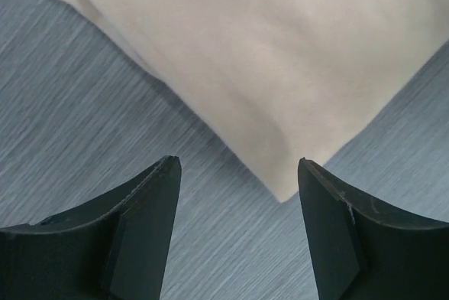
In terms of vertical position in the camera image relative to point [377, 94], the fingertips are further down.
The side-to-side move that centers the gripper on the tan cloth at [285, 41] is 27 millimetres to the right.
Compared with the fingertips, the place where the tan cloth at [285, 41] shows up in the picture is higher.
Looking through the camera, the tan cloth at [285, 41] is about 172 millimetres away.
